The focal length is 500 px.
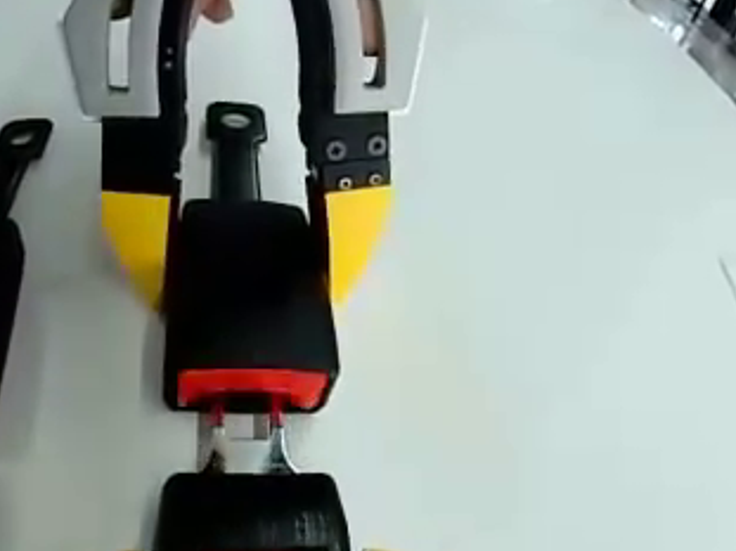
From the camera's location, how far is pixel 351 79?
136 mm

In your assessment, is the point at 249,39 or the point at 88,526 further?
the point at 249,39

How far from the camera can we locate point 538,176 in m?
0.306

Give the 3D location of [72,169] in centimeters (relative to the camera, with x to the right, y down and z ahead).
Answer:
(-12.9, -5.3, 19.6)

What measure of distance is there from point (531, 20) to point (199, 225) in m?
0.515

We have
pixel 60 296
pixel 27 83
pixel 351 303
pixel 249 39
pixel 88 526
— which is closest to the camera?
pixel 88 526

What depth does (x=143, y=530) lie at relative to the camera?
0.399 feet

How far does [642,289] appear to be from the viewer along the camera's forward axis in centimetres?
28.4

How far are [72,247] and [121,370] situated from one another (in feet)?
0.196

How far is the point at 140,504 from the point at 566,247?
25.0 centimetres

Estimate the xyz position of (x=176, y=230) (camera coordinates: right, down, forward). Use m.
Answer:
(-0.061, -0.016, 0.154)

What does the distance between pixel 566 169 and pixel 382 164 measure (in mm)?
222

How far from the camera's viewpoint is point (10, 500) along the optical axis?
0.111 metres

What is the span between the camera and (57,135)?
8.11 inches

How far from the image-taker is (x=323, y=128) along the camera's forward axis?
14.2cm

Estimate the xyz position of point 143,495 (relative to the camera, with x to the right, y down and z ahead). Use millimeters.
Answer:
(-65, 65, 128)

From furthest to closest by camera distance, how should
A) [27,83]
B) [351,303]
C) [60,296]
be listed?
[27,83] > [351,303] > [60,296]

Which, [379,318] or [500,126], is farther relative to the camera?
[500,126]

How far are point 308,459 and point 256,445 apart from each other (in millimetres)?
21

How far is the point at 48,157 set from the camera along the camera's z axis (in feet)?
0.643

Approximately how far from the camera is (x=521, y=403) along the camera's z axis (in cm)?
19.9

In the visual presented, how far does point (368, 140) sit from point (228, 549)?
0.390 feet

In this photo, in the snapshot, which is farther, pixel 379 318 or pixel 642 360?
pixel 642 360
